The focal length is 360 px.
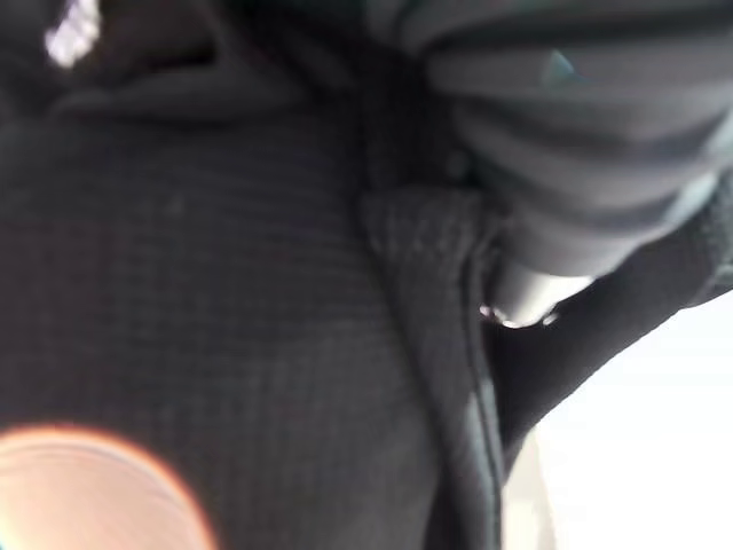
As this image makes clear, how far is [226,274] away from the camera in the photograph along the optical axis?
0.063 meters

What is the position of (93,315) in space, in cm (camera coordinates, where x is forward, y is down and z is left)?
(6.2, 0.3, 4.8)

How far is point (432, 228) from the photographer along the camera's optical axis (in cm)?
6.8

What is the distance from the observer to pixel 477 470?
7.7 cm

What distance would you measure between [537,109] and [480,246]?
2.5 centimetres

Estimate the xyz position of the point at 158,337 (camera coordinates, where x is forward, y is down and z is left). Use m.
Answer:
(0.066, 0.008, 0.039)

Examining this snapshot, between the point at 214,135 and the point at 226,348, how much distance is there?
0.038 m

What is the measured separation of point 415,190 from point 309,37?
0.034m

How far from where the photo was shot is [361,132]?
0.071 meters

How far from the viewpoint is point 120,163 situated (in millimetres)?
62

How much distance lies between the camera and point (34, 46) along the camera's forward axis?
7.4 cm

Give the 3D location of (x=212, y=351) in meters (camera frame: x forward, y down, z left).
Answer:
(0.068, 0.010, 0.030)

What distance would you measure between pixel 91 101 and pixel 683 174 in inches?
4.08

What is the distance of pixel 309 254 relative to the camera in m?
0.065

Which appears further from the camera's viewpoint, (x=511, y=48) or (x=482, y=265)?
(x=482, y=265)

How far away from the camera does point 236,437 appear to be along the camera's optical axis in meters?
0.070

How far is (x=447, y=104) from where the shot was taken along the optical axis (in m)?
0.064

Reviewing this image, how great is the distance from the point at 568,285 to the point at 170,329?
0.080 meters

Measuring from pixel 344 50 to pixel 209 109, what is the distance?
0.027 m
